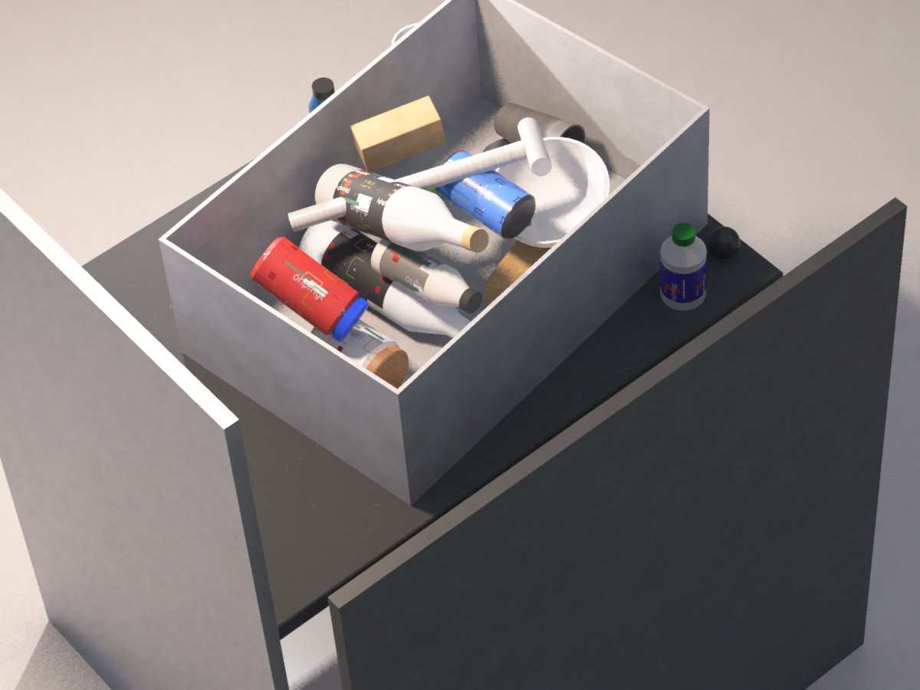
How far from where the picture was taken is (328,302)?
345.5 centimetres

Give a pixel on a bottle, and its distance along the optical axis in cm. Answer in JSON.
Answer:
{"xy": [425, 276], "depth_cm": 350.8}

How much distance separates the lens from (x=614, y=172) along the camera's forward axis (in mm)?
3783

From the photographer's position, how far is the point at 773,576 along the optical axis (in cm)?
373.0

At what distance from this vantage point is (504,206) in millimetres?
3528

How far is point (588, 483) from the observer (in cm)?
323.1

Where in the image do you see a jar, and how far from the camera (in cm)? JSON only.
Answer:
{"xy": [309, 289], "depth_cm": 345.5}

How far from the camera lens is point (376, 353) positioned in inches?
137.63

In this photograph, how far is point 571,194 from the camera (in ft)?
11.994

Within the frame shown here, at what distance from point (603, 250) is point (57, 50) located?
177.4 cm

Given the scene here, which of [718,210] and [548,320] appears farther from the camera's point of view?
[718,210]

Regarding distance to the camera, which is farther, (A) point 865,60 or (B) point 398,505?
(A) point 865,60

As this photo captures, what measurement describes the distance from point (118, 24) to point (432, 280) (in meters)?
1.698

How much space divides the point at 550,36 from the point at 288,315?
50.7cm

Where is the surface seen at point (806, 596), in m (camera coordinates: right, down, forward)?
(0.480, 0.347, 3.840)

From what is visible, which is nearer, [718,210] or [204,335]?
[204,335]

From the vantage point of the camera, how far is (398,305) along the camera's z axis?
11.731 ft

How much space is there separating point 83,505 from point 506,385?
1.973 ft

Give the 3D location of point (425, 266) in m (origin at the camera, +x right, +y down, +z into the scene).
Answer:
(-0.043, -0.099, 3.514)
